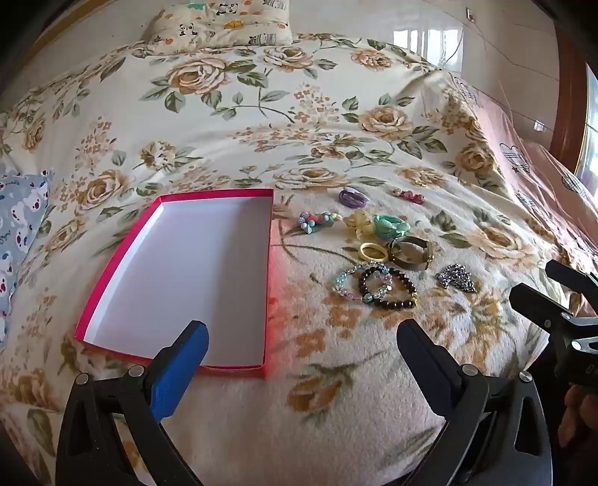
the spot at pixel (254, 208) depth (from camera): 358 mm
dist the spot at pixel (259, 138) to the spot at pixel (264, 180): 221 mm
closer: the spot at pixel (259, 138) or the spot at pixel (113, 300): the spot at pixel (113, 300)
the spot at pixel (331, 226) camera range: 329 mm
